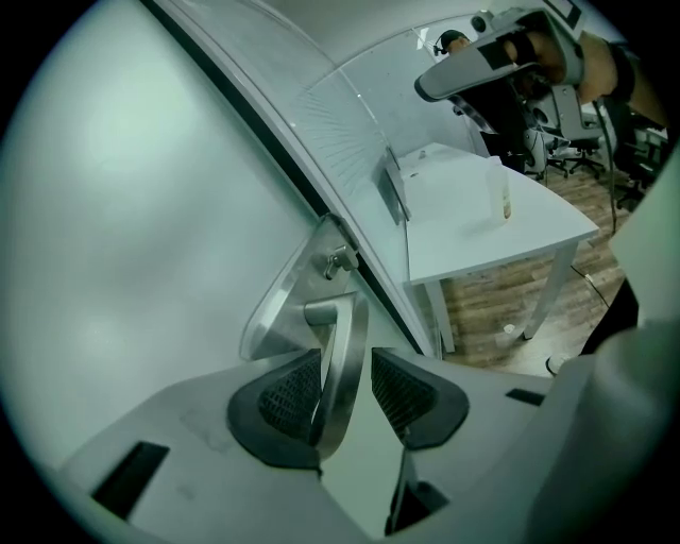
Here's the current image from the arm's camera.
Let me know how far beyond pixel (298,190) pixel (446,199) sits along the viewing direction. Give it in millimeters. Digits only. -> 439
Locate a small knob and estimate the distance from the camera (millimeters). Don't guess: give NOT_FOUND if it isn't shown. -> (337,260), 172 mm
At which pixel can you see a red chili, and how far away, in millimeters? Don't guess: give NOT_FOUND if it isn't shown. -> NOT_FOUND
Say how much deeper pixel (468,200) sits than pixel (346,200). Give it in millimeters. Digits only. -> 323
